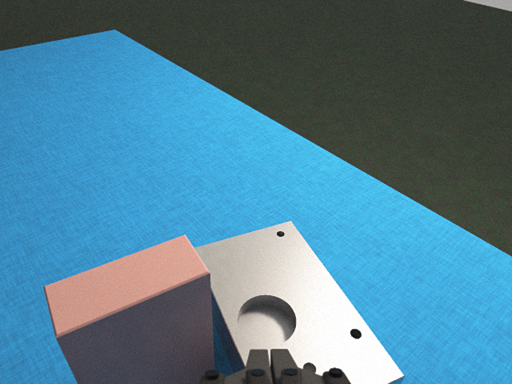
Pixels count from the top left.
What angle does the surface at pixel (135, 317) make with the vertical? 0°
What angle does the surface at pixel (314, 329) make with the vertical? 90°
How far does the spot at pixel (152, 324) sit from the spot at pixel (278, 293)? 9.3 cm
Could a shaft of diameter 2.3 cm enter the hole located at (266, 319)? Yes
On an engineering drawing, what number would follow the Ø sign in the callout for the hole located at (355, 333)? 0.7 cm
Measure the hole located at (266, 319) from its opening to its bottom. 1.0 cm
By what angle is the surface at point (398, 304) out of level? 0°
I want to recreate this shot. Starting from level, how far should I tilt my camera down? 39°
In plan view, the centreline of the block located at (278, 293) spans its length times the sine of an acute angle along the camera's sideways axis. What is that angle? 26°
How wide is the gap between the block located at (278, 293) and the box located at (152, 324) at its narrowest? 1.1 cm
